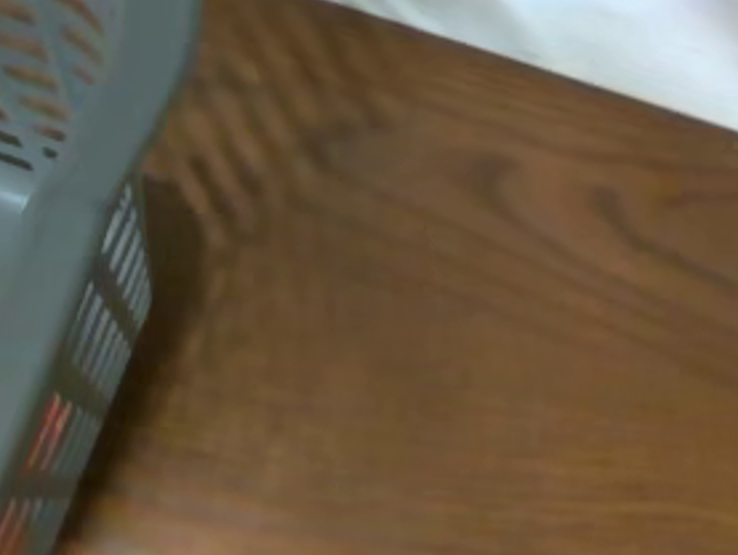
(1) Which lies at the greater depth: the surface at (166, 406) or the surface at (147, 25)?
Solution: The surface at (166, 406), by depth.
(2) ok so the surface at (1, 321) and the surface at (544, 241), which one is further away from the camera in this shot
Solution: The surface at (544, 241) is further.
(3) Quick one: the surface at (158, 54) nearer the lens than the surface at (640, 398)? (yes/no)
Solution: Yes
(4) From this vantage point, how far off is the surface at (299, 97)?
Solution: About 50.9 cm.
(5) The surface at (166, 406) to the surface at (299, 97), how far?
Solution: About 19.2 cm, straight-line.
